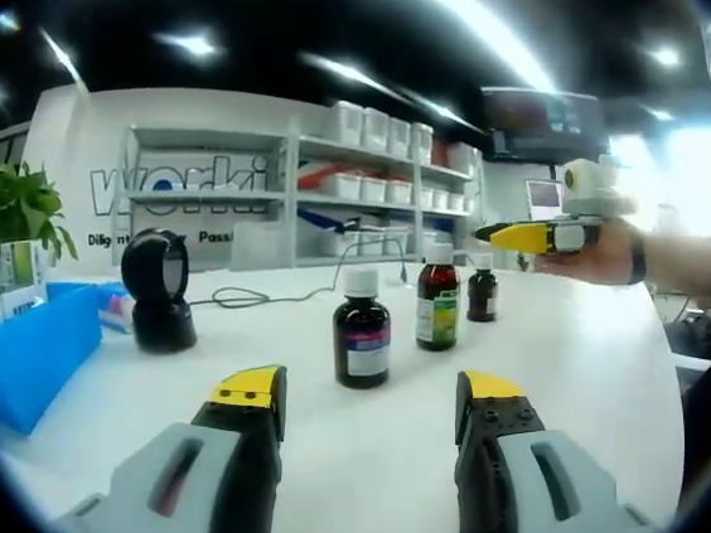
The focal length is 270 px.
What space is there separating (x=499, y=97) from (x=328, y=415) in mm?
1538

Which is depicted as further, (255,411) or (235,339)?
(235,339)

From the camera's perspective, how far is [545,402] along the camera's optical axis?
15.9 centimetres

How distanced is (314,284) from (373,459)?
64.5 cm

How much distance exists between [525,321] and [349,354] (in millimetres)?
314

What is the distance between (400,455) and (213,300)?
0.528m

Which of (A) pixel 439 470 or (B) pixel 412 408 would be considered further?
(B) pixel 412 408

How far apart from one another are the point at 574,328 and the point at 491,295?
0.504ft

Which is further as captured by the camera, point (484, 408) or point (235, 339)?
point (235, 339)

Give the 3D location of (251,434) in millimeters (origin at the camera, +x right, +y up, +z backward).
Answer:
(-32, -52, -66)

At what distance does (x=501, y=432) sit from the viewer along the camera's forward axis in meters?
0.063

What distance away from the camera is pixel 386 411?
18.7cm

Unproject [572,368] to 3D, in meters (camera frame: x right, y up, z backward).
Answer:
(0.228, -0.108, -0.196)

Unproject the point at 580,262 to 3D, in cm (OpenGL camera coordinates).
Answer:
(25.9, 0.4, -22.7)

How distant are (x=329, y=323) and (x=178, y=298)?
23.0cm

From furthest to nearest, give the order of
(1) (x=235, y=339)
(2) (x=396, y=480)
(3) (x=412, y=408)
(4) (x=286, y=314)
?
(4) (x=286, y=314) > (1) (x=235, y=339) > (3) (x=412, y=408) > (2) (x=396, y=480)

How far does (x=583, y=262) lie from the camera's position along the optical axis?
225mm

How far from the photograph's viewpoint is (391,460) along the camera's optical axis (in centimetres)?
13.2

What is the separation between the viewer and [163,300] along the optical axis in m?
0.260

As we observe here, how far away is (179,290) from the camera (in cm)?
29.0

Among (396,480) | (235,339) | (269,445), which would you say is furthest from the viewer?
(235,339)

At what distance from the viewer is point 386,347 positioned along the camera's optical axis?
0.224 m

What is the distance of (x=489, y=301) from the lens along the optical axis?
376 millimetres
